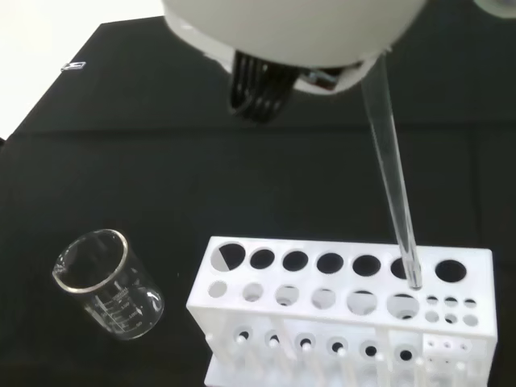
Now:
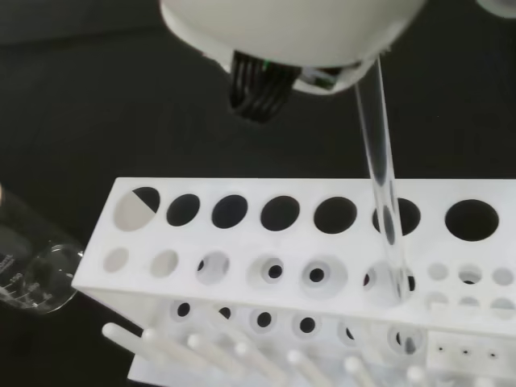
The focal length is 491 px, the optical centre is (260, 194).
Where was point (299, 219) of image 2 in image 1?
[343, 267]
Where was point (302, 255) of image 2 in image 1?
[347, 288]
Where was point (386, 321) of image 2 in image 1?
[402, 327]
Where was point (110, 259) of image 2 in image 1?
[212, 289]
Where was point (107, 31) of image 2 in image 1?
[166, 127]
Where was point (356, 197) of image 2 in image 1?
[379, 255]
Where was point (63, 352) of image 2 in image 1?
[148, 367]
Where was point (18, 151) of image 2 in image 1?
[96, 215]
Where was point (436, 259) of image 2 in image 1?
[430, 292]
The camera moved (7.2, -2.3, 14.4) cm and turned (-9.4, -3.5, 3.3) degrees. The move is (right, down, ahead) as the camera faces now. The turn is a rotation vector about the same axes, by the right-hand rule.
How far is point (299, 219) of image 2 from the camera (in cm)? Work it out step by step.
Same point in image 1: (343, 267)
Lens distortion: small
Without the rotation = (343, 267) rotated by (9.4, 3.5, -3.3) degrees = (375, 181)
Disparity in x = 375 − 299 = 76 px
Pixels from centre = 375 − 260 = 115 px
Depth = (focal length × move right − pixels from centre × move ahead) ÷ disparity = (491 × 7.2 − 115 × 14.4) ÷ 76 = (3535.2 − 1656) ÷ 76 = 1879.2 ÷ 76 = 24.7 cm
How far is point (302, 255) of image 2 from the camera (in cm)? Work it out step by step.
Same point in image 1: (347, 288)
Lens distortion: small
Without the rotation = (347, 288) rotated by (9.4, 3.5, -3.3) degrees = (380, 201)
Disparity in x = 380 − 302 = 78 px
Pixels from centre = 380 − 260 = 120 px
Depth = (focal length × move right − pixels from centre × move ahead) ÷ disparity = (491 × 7.2 − 120 × 14.4) ÷ 78 = (3535.2 − 1728) ÷ 78 = 1807.2 ÷ 78 = 23.2 cm
